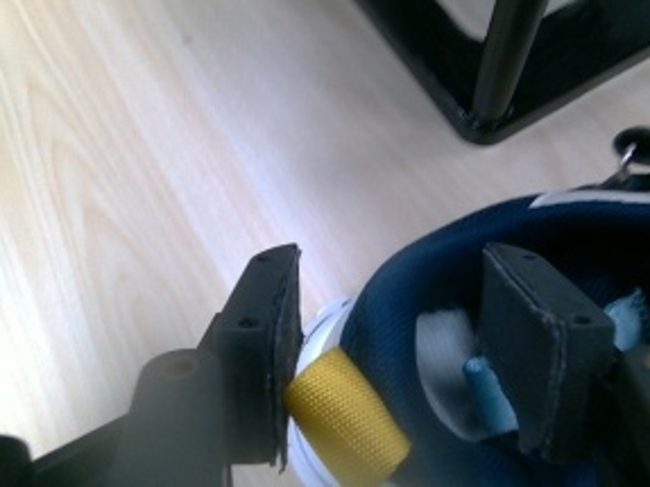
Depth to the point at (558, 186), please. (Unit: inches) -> 8.0
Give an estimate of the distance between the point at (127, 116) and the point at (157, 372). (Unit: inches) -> 8.1
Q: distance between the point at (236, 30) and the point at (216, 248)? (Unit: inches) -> 4.6
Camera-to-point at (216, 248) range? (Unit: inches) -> 8.4
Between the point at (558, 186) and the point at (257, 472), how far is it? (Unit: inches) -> 6.5
